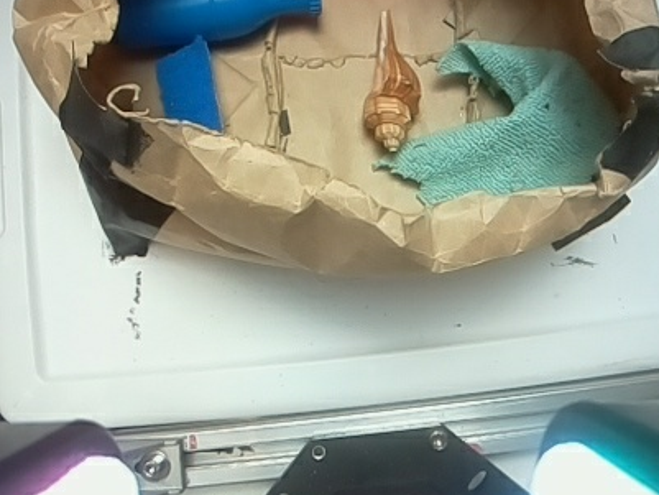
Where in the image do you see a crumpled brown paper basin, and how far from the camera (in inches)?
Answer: x=308, y=212, 7.1 inches
